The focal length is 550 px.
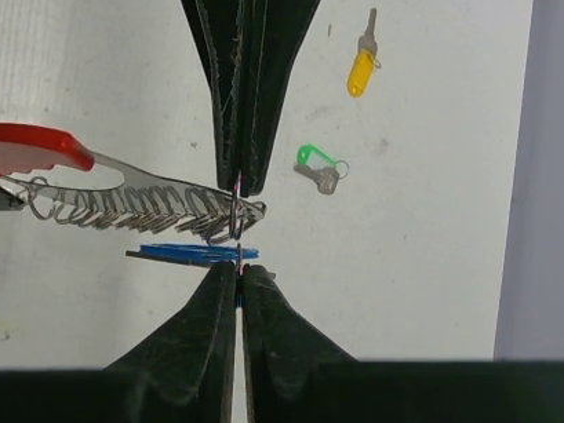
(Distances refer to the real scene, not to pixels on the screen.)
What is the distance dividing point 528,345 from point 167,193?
0.661m

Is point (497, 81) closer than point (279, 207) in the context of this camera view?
No

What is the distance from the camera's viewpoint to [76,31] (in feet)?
1.176

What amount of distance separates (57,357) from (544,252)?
1.941 feet

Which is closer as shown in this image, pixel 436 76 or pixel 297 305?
pixel 297 305

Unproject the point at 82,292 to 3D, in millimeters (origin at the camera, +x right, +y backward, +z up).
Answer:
(-138, -368, -56)

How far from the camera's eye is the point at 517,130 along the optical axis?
728mm

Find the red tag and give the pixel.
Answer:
[17, 143]

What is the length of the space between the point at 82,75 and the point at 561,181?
59.2 cm

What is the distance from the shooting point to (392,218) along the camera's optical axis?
57.4 centimetres

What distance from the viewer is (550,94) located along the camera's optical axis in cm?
72.5

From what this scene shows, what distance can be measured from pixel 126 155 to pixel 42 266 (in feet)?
0.318

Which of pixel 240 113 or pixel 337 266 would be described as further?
pixel 337 266

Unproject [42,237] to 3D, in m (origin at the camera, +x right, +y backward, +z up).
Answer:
(-0.159, -0.349, -0.017)

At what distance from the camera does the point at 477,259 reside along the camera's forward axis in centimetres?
67.8

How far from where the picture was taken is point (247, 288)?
11.9cm

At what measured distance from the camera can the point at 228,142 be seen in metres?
0.136

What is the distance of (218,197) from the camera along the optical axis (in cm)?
15.1

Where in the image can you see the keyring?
[141,205]
